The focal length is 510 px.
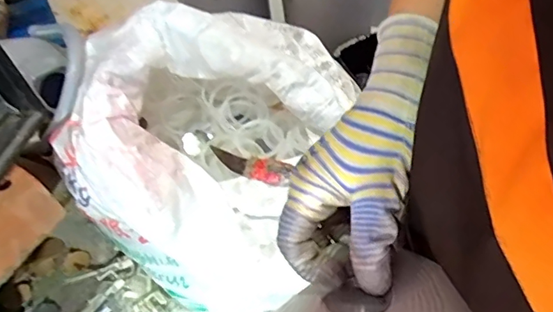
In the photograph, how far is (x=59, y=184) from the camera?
0.714 meters

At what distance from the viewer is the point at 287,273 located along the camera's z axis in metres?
0.699

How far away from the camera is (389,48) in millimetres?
319

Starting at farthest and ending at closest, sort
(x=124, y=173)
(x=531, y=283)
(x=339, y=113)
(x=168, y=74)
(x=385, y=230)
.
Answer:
(x=168, y=74)
(x=339, y=113)
(x=124, y=173)
(x=385, y=230)
(x=531, y=283)

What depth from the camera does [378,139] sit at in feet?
0.950

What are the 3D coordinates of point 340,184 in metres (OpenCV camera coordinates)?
(0.038, 0.017, 0.295)

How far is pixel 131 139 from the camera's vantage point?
646 mm

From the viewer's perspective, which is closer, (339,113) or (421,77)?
(421,77)

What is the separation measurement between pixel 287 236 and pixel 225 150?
442 millimetres

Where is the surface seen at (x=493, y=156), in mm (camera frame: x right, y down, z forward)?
(88, 0, 197)

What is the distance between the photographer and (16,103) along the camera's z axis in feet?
2.129

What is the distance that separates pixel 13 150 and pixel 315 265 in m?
0.461

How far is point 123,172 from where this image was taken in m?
0.620

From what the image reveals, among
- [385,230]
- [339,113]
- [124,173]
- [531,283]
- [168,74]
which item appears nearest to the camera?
[531,283]

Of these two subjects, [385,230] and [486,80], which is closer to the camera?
[486,80]

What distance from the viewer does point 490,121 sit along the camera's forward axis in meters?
0.199

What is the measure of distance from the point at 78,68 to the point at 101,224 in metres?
0.213

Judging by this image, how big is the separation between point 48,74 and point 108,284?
0.331 meters

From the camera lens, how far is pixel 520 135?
0.180 metres

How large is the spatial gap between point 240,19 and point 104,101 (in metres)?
0.301

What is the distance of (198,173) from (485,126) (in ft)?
1.665

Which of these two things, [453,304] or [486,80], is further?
[453,304]

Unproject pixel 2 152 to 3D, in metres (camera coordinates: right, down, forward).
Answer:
(-0.305, -0.005, 0.624)
